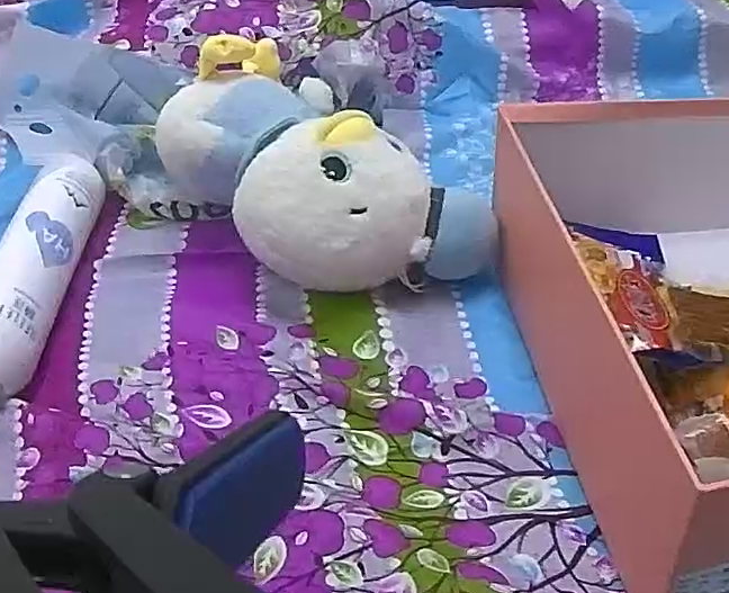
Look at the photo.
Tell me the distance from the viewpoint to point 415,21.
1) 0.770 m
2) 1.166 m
1) 0.770 m
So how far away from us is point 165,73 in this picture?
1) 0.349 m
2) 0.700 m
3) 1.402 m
2) 0.700 m
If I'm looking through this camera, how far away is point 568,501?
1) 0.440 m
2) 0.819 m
1) 0.440 m
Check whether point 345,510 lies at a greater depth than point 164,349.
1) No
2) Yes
1) No
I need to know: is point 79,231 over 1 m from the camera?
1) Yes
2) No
2) No
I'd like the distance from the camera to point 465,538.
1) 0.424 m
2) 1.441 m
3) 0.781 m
1) 0.424 m
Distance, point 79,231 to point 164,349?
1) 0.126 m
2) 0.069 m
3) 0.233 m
1) 0.126 m
